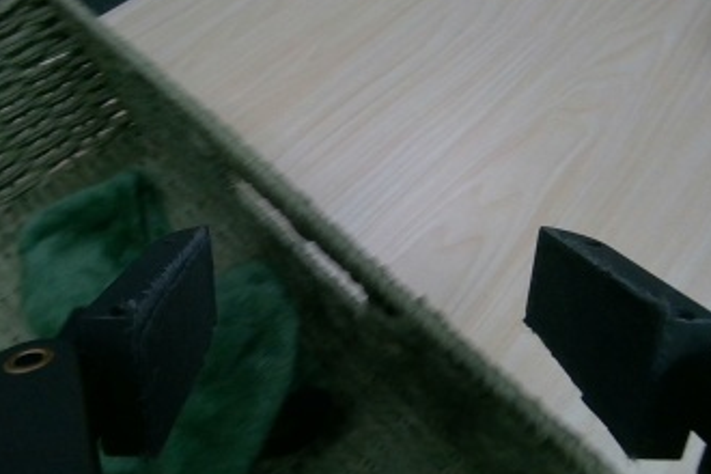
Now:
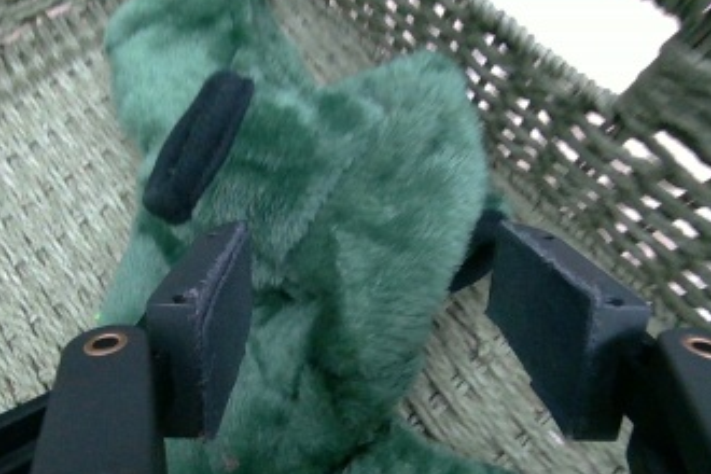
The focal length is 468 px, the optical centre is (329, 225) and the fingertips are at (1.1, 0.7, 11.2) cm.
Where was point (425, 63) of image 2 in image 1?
[248, 277]
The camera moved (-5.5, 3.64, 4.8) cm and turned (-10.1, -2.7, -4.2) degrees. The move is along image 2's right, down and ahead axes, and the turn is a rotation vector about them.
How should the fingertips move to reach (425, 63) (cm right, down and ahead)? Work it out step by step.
Same point in image 1: (248, 277)
Lens distortion: small
With the camera's turn undone = (248, 277) rotated by (10.1, 2.7, 4.2) degrees = (270, 189)
Disparity in x = 270 - 425 = -155 px
Pixels from centre = 270 - 329 = -59 px
Depth = (focal length × move right - pixels from centre × move ahead) / disparity = (468 × (-5.5) - (-59) × 4.8) / (-155) = (-2574 - (-283.2)) / (-155) = -2290.8 / (-155) = 14.8 cm
Right of the camera = (x - centre x) × depth / focal length = (425 - 329) × 14.8 / 468 = 3.0 cm
Down from the camera = (y - centre y) × depth / focal length = (63 - 225) × 14.8 / 468 = -5.1 cm
Offset = (right, down, depth) - fingertips = (3.0, -5.1, 14.8) - (1.1, 0.7, 11.2) = (1.9, -5.8, 3.6) cm
If I closed now, would that point be between the fingertips? no
